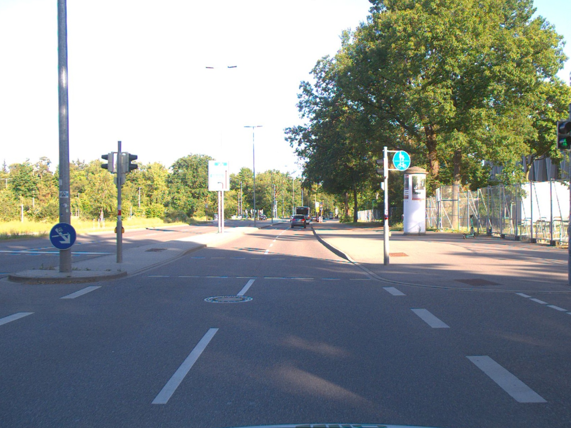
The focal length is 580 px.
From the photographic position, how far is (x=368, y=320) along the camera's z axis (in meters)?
8.18

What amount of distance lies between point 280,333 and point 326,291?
4.03 m

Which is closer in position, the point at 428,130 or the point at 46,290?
the point at 46,290

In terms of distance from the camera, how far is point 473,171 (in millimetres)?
53335

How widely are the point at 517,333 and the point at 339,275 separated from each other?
7738 millimetres

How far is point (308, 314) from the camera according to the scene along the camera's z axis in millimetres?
8729

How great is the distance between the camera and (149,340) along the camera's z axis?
7.01 m

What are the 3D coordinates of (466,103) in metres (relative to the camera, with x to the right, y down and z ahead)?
(13.80, -8.03, 43.23)

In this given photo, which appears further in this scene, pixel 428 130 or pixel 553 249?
pixel 428 130

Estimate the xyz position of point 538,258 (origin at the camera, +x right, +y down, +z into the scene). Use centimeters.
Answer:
(809, 135, 1812)

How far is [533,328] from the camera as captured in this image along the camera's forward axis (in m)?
7.42

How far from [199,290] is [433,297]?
459 cm

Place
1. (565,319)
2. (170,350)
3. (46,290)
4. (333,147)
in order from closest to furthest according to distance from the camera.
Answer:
(170,350), (565,319), (46,290), (333,147)

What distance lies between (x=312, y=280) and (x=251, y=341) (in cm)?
654

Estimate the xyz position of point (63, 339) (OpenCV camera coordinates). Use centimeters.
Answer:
(-270, 145, 715)

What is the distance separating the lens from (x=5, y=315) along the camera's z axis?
29.1 ft

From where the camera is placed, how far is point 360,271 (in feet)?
52.4

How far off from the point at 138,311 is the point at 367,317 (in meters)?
3.55

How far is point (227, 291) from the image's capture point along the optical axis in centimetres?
1151

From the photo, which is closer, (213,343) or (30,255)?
(213,343)

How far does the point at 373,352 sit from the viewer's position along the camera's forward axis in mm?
6306

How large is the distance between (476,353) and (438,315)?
2243 mm

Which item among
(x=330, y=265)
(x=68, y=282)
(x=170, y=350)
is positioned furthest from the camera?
(x=330, y=265)
